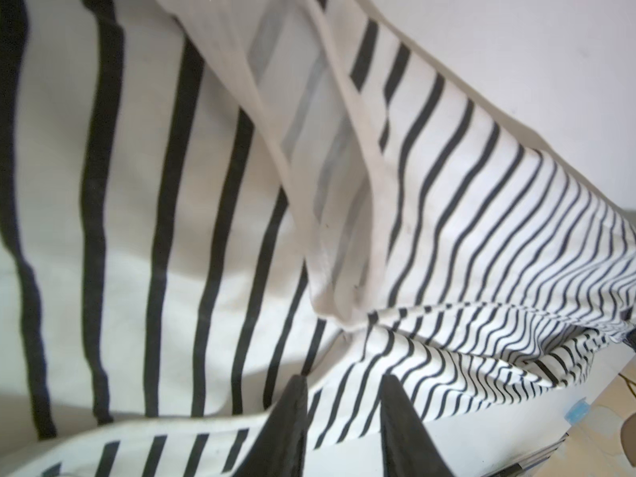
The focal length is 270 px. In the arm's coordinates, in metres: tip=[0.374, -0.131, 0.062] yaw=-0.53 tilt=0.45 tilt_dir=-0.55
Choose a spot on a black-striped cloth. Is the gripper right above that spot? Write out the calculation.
Black-striped cloth: pixel (251, 206)
Spot straight below the gripper: (304, 306)
Offset right in the picture ≈ -0.017 m
Offset up in the picture ≈ 0.051 m
Picture right, in the arm's axes = (cos(yaw), sin(yaw)) = (cos(-0.53), sin(-0.53)) = (0.863, -0.506)
Picture up, in the arm's axes = (-sin(yaw), cos(yaw)) = (0.506, 0.863)
Move = offset right × picture right + offset up × picture up = -0.017 × (0.863, -0.506) + 0.051 × (0.506, 0.863) = (0.011, 0.053) m
New position = tip + move = (0.374, -0.131) + (0.011, 0.053) = (0.385, -0.078) m
Length of the move = √(0.011² + 0.053²) = 0.054 m
Lined up (within 0.02 m)? 0.054 ≥ 0.02, so no
